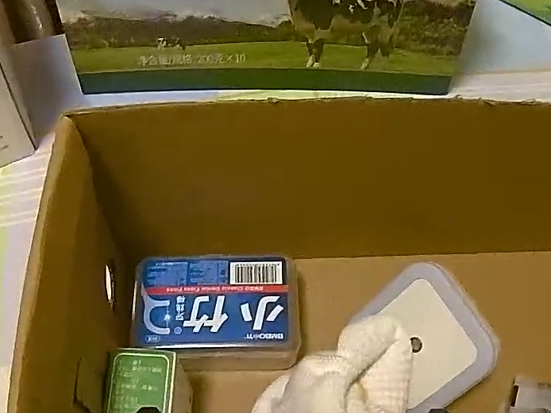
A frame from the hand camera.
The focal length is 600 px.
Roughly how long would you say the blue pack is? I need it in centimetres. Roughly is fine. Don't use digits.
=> Eight centimetres
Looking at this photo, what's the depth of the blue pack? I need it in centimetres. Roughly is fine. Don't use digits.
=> Twenty-nine centimetres
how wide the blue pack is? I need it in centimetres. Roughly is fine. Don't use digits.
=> Six centimetres
